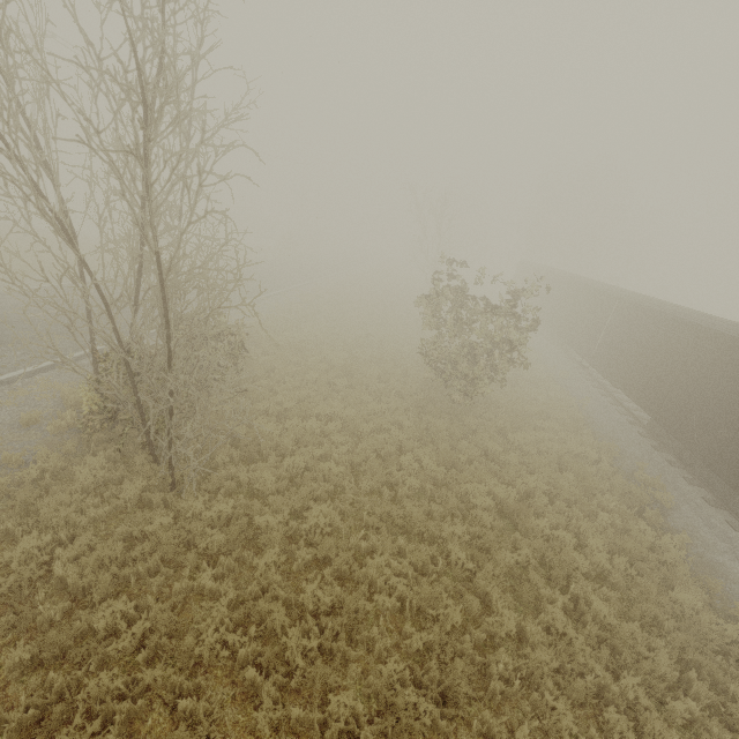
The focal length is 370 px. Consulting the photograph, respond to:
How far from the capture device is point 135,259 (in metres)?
7.98

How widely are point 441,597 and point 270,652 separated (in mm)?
3003

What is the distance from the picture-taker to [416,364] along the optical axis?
1869 cm

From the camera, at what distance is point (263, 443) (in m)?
10.1

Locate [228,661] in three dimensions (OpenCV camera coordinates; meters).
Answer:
(-2.14, 4.42, 5.60)

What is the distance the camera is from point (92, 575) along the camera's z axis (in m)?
5.95

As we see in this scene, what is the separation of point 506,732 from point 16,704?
653 centimetres

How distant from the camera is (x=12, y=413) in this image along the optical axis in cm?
936

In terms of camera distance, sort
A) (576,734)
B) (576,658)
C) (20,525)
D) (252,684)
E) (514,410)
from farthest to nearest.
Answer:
(514,410) → (20,525) → (576,658) → (576,734) → (252,684)

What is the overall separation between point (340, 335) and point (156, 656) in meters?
16.1

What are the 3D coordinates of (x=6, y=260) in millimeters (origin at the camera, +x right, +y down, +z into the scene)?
(-20562, -6178, 20922)

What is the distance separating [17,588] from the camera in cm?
579

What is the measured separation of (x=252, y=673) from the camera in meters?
5.27

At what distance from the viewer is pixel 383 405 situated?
13.3 metres

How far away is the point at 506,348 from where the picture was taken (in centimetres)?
1297

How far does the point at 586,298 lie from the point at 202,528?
77.3ft

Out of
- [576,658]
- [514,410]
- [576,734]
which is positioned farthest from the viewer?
[514,410]

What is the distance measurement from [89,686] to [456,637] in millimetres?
5431

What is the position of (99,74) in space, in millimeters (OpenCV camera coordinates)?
(-4304, -4710, 5898)

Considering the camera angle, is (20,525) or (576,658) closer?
(576,658)

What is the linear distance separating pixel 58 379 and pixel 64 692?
30.3 feet

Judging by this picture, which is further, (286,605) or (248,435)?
(248,435)
